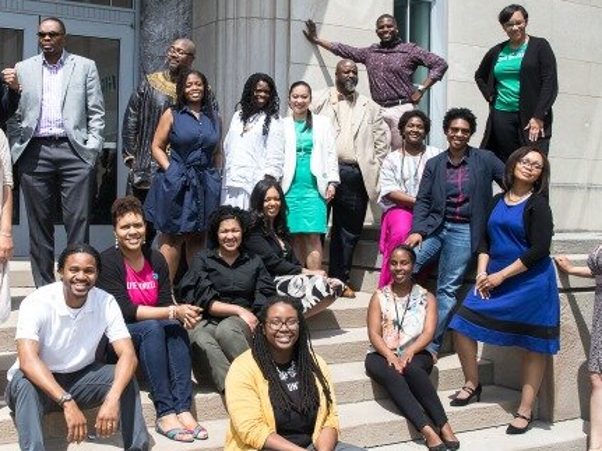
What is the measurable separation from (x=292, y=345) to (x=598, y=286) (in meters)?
2.57

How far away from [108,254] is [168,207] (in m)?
1.15

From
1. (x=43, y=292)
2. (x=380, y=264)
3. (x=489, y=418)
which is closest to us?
(x=43, y=292)

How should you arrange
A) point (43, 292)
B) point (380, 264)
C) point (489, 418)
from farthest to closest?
point (380, 264) > point (489, 418) > point (43, 292)

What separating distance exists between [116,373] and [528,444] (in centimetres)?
298

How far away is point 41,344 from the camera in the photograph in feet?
15.3

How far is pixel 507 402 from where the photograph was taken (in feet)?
21.8

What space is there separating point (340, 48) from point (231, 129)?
2204 mm

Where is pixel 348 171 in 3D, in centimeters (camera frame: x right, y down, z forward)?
(40, -47, 770)

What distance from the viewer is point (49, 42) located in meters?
6.27

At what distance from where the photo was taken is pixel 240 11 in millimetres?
9233

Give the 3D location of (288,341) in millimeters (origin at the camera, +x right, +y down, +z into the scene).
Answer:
(-71, 638, 4881)

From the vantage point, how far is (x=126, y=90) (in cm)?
924

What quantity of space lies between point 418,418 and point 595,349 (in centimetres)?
139

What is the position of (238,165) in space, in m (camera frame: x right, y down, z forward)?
(-0.50, -0.48, 7.08)

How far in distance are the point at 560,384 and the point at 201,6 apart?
17.8ft

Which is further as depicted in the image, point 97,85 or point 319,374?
point 97,85

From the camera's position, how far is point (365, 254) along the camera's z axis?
8.30 m

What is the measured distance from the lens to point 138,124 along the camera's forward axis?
7004 mm

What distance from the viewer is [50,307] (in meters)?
4.69

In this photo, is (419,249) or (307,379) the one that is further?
(419,249)

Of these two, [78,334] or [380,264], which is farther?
[380,264]

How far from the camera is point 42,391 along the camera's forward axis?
15.1 ft
